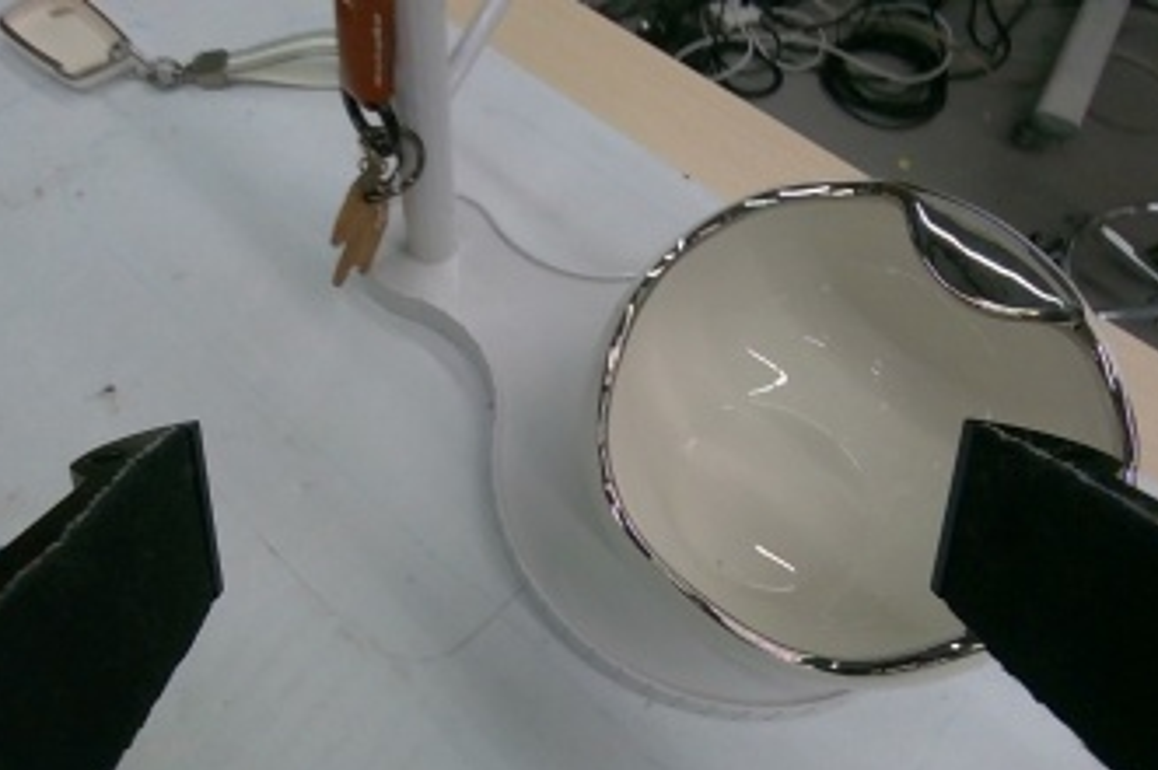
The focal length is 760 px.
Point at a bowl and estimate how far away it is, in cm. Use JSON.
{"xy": [851, 320], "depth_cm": 22.9}
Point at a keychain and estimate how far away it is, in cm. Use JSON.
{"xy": [82, 57], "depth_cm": 36.0}
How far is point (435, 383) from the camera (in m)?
0.294
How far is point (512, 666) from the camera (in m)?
0.246
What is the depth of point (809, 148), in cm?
38.0
